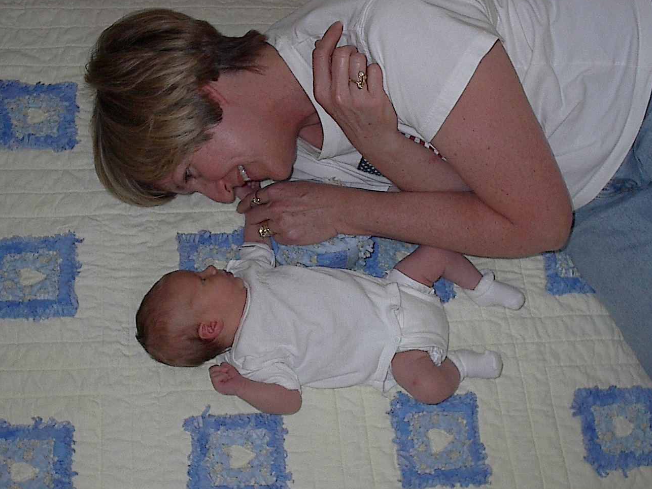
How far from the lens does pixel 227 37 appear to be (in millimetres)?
1100

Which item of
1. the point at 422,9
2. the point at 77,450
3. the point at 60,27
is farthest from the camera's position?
the point at 60,27

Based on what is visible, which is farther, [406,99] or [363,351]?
[363,351]

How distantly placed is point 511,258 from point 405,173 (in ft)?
0.90

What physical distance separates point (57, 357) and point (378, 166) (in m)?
0.61

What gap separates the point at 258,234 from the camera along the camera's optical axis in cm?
128

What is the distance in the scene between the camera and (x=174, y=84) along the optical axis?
3.25ft

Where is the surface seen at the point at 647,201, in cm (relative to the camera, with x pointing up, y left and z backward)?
(7, -54, -123)

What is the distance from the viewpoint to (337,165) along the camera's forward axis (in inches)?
49.7

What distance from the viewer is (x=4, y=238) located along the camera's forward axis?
1257 mm

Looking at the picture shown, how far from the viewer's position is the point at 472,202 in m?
1.10

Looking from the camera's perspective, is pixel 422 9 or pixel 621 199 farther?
pixel 621 199

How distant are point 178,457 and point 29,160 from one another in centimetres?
60

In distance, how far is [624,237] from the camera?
1.24 meters

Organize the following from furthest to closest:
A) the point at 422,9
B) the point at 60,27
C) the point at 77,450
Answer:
1. the point at 60,27
2. the point at 77,450
3. the point at 422,9

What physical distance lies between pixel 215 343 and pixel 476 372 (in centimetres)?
44

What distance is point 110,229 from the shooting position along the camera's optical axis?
50.5 inches

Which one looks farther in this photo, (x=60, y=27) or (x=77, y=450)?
(x=60, y=27)

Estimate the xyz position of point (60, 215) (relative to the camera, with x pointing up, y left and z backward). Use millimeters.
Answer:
(51, 475, -1287)

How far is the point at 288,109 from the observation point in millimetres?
1063

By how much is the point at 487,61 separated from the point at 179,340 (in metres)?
0.62

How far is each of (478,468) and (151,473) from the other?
0.53 meters

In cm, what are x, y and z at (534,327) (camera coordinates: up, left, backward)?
(-15, -37, -129)
